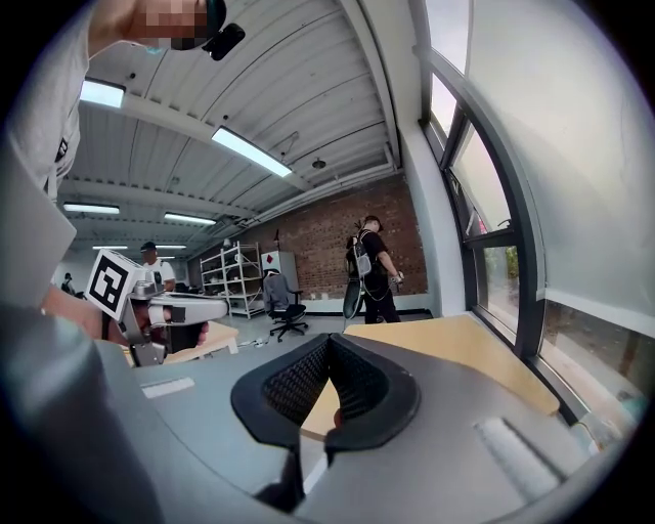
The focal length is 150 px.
Next: depth of the surface at (201, 256) minus depth of the surface at (462, 234). I need it in metres. Roughly is fine.

4.0m, approximately.

